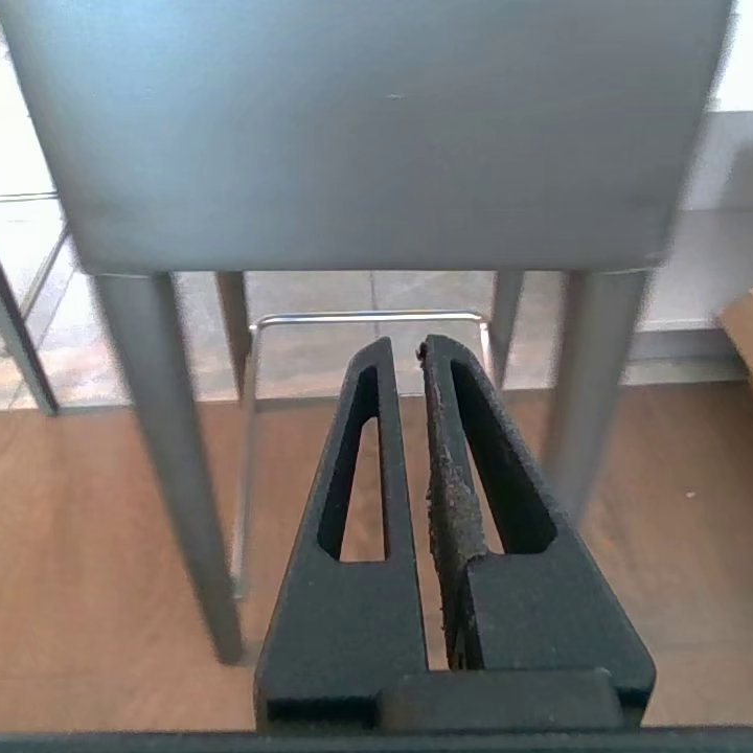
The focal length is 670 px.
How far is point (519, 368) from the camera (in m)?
1.103
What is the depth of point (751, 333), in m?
0.920
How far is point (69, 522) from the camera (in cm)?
89.9
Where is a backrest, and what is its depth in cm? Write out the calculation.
Pixel: (280, 134)
Endpoints: (39, 137), (696, 137)
Size in pixels = 696 - 39 = 657 px
Physical size ≈ 35.1 cm
Depth = focal length * physical size / size in pixels = 670 * 35.1 / 657 = 35.8 cm
